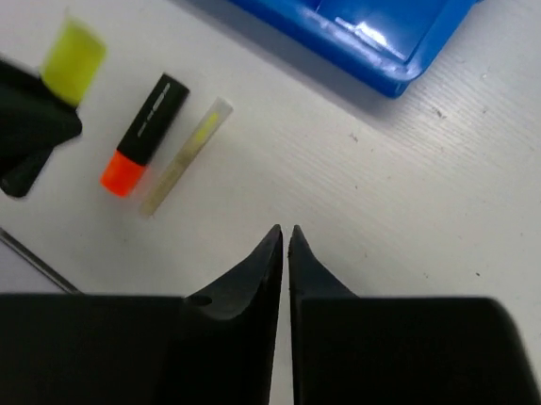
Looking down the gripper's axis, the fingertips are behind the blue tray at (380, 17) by 7.0 inches.
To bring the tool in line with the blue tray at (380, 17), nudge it right.
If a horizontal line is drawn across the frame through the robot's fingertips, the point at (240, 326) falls below it.
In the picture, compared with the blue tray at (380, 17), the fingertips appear lower.
